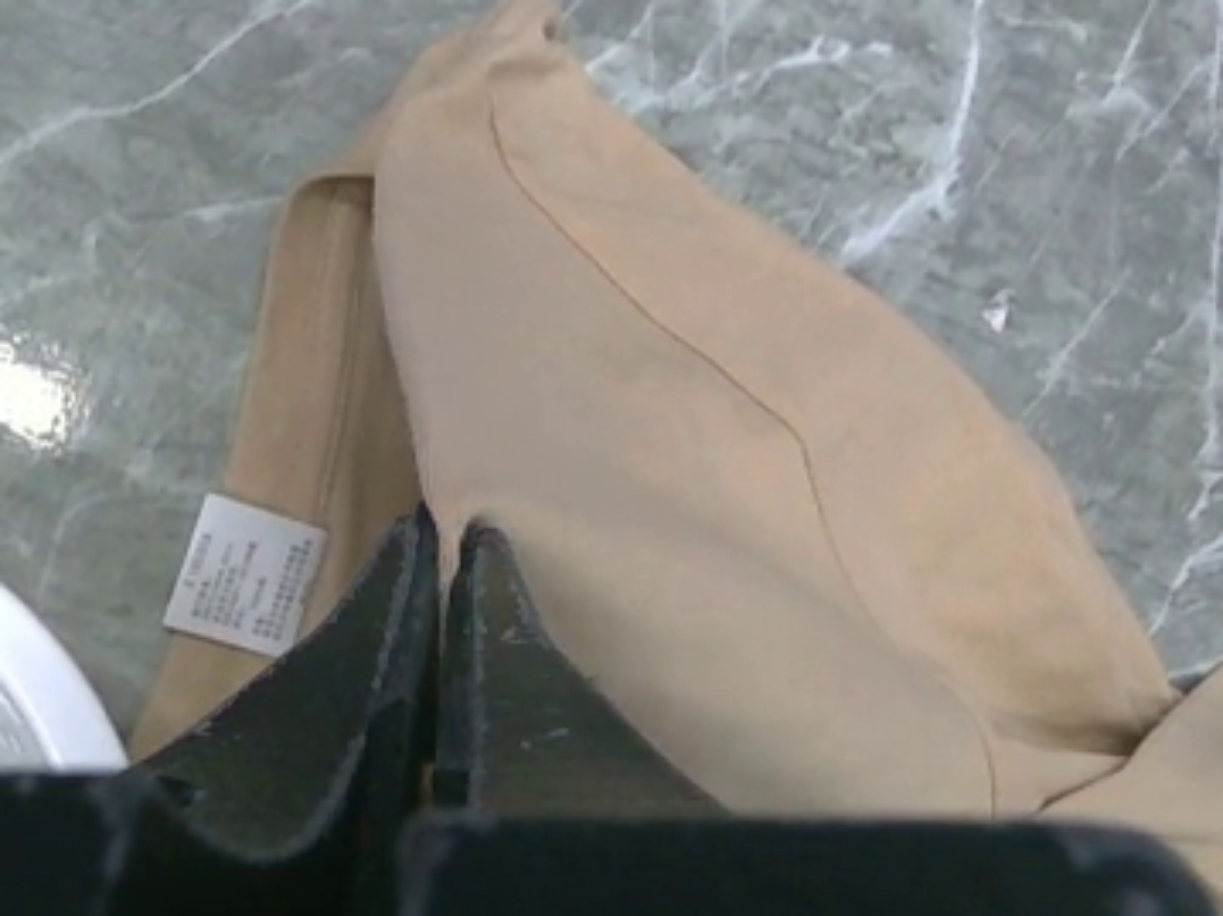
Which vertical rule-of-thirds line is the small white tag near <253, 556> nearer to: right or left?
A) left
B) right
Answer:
A
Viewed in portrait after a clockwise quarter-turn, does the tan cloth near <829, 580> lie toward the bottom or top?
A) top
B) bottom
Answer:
B
